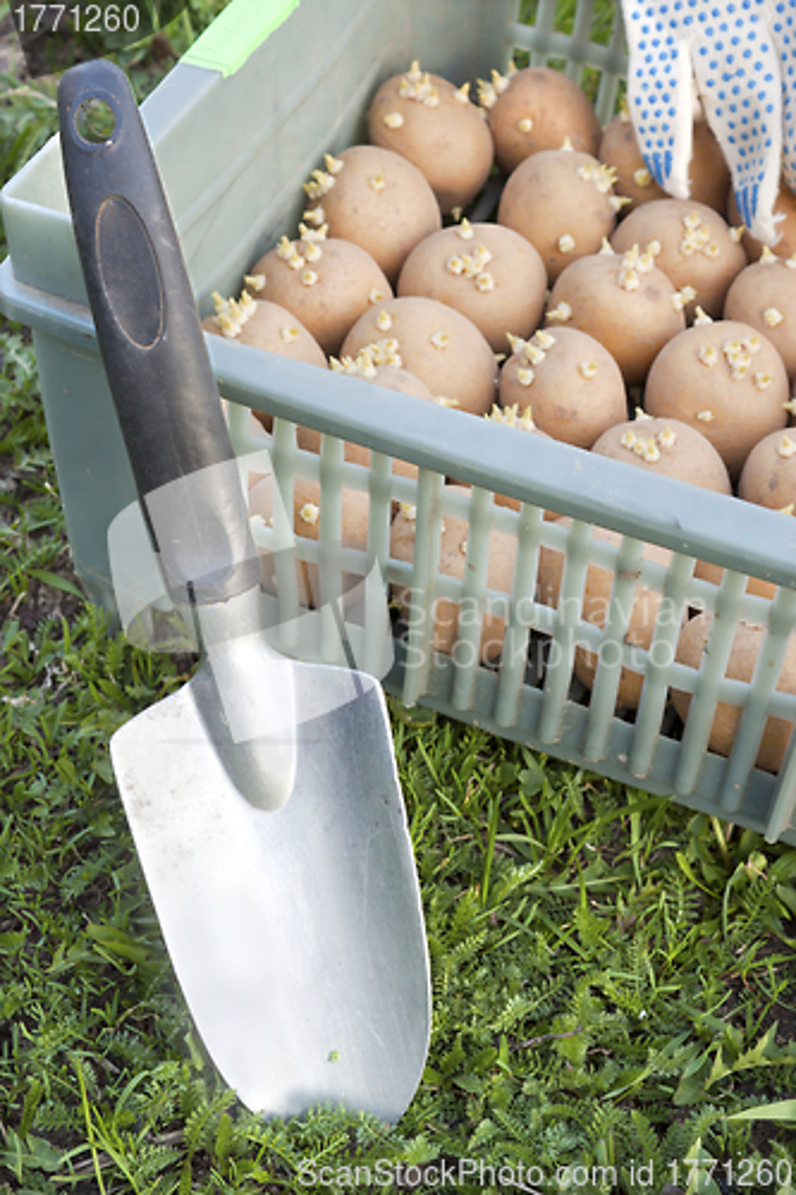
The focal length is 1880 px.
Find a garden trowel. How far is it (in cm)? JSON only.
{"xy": [252, 713], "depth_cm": 57.0}
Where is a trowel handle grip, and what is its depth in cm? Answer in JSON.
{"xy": [154, 338], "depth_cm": 51.1}
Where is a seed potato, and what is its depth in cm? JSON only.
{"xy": [431, 350], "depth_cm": 64.3}
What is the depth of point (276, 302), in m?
0.669
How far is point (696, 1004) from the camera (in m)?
0.594
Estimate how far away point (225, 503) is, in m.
0.529
